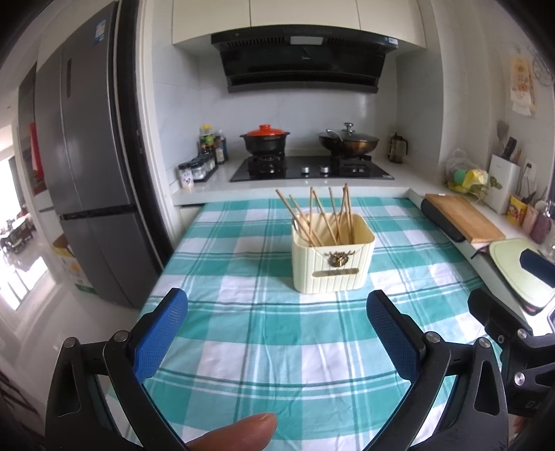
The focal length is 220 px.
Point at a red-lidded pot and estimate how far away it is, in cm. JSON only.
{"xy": [266, 139], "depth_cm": 94.6}
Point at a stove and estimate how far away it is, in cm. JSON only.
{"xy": [274, 166], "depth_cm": 101.5}
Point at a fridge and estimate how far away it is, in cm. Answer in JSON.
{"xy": [97, 176], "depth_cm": 73.0}
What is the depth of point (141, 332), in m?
0.068
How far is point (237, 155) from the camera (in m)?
1.315
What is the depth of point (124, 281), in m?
1.076
